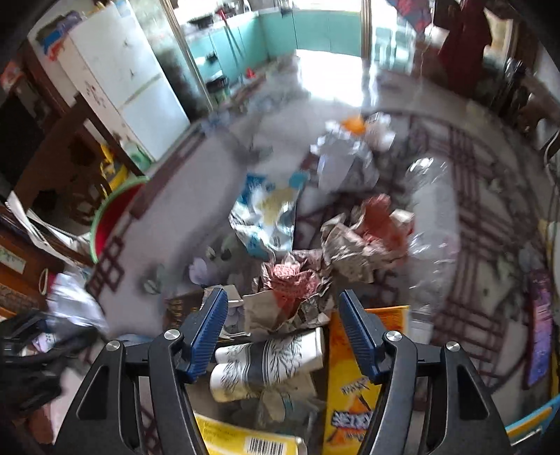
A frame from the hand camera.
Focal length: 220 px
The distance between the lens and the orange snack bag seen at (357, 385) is 0.117 metres.
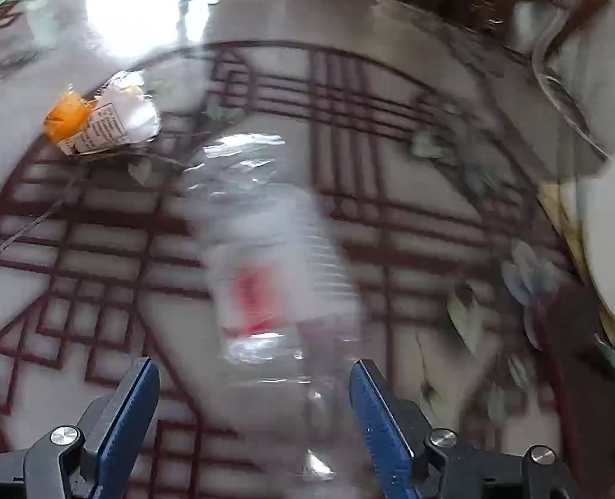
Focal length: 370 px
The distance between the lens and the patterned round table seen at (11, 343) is 0.135 metres.
